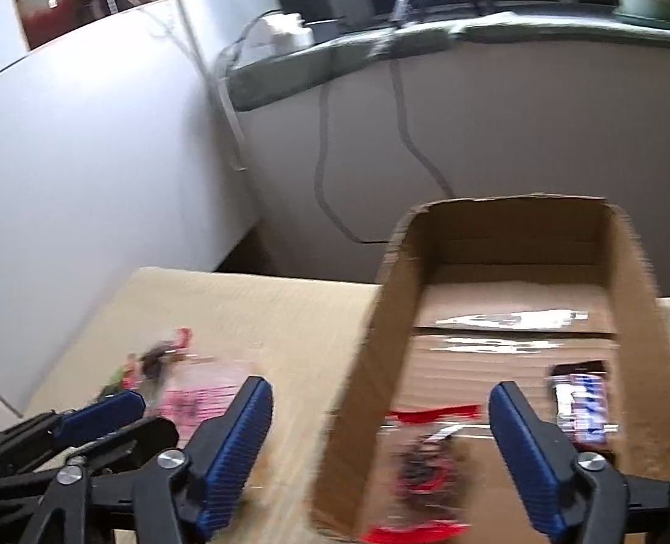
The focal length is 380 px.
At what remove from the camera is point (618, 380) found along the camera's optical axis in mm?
186

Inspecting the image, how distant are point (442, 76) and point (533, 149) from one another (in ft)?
0.56

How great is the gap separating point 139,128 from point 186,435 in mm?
526

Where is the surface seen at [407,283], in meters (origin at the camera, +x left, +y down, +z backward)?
(-0.056, 0.009, -0.284)

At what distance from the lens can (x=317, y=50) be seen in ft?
1.71

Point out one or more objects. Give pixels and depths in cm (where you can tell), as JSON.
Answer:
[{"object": "blue-and-brown chocolate bar", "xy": [581, 401], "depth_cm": 16.9}, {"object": "open cardboard box", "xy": [368, 349], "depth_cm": 22.0}, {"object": "red-edged clear snack bag", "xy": [424, 469]}]

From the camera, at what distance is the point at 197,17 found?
0.58 m

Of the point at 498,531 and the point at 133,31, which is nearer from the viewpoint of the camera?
the point at 498,531

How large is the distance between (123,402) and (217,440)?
0.15m

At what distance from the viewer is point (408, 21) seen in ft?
1.53

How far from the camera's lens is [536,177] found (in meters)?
0.50

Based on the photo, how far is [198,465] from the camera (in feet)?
0.23

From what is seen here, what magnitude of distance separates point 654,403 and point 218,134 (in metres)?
0.77

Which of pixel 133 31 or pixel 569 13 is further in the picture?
pixel 569 13

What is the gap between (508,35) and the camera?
0.38 meters

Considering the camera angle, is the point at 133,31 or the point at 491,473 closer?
the point at 491,473

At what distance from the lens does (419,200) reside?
614mm

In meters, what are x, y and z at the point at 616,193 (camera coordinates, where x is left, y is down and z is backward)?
(-0.420, -0.126, -0.442)
